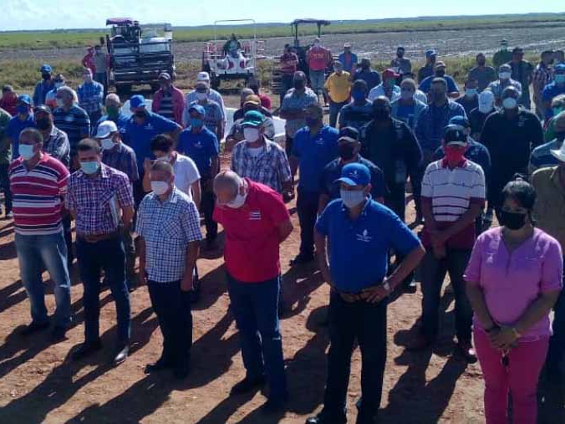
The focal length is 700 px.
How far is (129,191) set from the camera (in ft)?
20.0

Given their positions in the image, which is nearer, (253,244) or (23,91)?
(253,244)

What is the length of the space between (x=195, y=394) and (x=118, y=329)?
42.5 inches

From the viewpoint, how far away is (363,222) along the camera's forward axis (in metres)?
4.67

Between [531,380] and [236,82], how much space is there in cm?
2641

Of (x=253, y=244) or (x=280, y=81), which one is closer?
(x=253, y=244)

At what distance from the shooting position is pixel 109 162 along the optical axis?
25.1 ft

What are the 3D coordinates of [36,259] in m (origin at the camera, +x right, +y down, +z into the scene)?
(-2.32, 0.45, 6.52)

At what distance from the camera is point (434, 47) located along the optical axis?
5954cm

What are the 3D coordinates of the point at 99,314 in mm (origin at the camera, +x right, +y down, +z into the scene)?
(-1669, 928, 6309)

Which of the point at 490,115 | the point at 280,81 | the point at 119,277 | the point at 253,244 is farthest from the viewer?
the point at 280,81

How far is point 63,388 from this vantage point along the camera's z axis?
18.9 ft

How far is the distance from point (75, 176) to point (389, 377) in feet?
10.4

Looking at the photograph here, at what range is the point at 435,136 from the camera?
8948mm

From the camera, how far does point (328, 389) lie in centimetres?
498

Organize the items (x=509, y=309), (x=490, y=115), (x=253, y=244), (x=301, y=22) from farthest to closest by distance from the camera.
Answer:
(x=301, y=22) > (x=490, y=115) > (x=253, y=244) > (x=509, y=309)

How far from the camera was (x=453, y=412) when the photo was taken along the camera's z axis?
207 inches

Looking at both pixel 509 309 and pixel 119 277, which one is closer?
pixel 509 309

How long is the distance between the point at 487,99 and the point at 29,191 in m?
6.22

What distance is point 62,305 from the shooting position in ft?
21.8

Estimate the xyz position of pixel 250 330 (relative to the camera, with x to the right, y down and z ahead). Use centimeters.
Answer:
(-25, 91, 537)

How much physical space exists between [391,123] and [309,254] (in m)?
1.96

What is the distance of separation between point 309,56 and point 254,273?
1498cm
